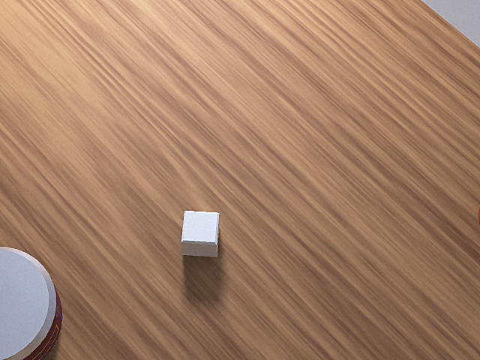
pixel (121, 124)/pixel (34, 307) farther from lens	pixel (121, 124)
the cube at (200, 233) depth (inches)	24.7
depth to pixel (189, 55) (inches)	28.5
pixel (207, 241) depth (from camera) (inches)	24.6
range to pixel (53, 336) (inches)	23.6
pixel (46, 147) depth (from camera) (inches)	26.9
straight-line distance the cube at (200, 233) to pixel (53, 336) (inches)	4.7
